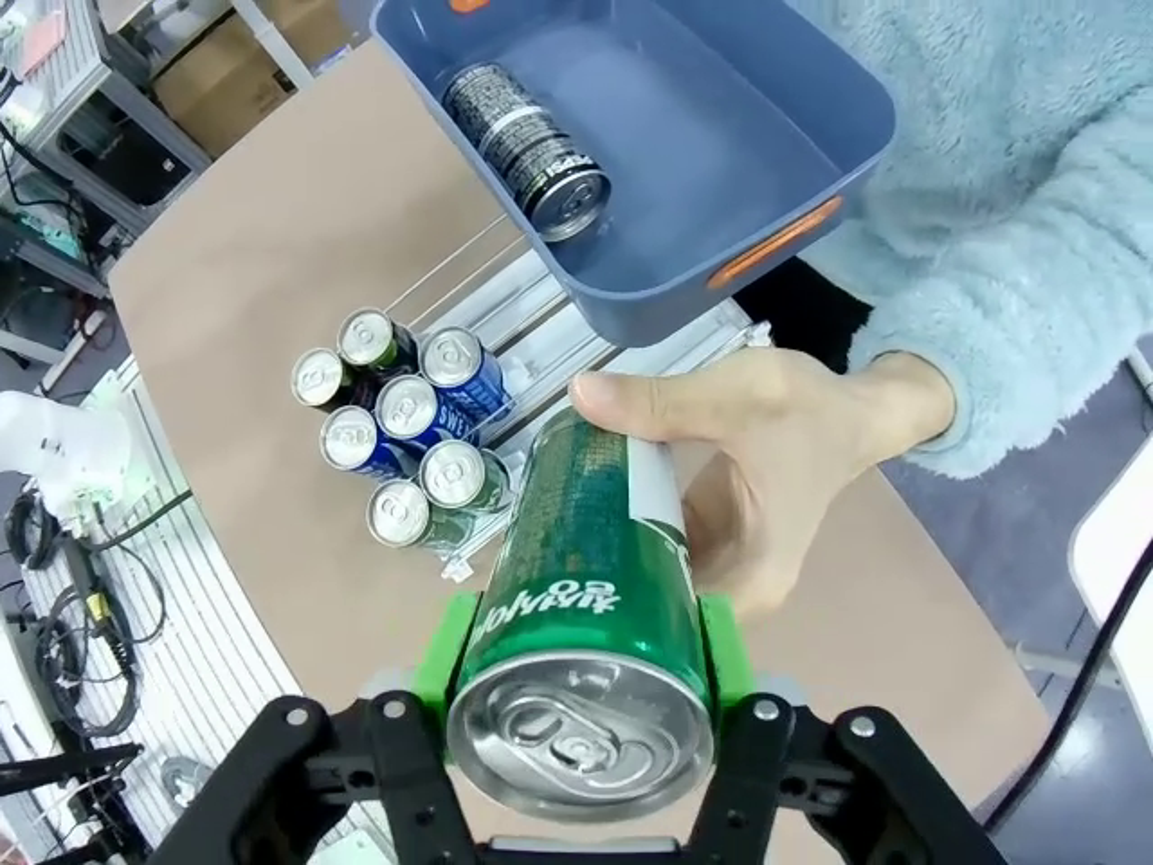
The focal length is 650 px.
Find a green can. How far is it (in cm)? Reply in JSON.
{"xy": [579, 712], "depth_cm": 10.9}
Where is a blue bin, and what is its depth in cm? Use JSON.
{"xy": [734, 127], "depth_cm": 36.9}
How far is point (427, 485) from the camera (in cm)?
48.6
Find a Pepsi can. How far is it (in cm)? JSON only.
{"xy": [418, 418], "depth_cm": 49.6}
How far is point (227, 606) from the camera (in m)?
0.78
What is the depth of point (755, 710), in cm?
10.4
